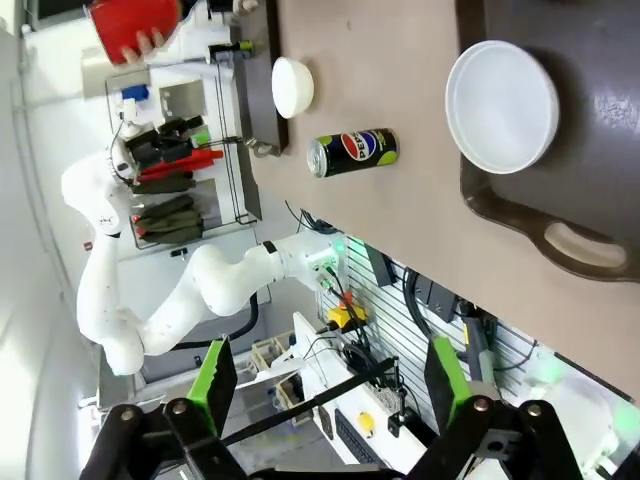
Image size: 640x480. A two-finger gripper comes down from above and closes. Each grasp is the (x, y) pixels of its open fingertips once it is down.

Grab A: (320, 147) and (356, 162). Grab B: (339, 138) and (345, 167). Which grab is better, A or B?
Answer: A

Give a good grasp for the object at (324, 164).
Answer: [[332, 127], [342, 181]]

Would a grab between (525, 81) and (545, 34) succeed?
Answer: Yes

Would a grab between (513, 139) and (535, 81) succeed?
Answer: No

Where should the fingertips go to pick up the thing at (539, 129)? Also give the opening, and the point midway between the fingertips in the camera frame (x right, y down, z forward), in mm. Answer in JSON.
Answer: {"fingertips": [[530, 173], [538, 83]], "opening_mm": 87, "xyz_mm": [198, -108, 282]}

